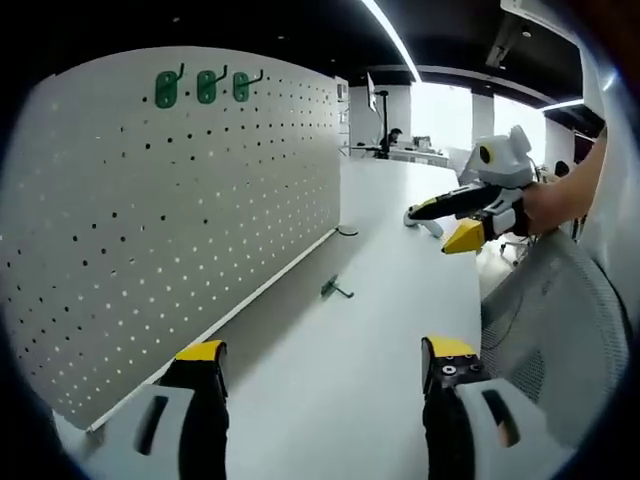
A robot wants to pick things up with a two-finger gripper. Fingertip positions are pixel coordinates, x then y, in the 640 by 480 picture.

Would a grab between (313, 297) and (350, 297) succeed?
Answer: No

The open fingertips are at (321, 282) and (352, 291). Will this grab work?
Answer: Yes

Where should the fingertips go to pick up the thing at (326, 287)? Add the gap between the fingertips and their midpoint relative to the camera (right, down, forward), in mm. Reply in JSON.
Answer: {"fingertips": [[318, 284], [351, 289]], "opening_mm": 56, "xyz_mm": [20, 71, 343]}

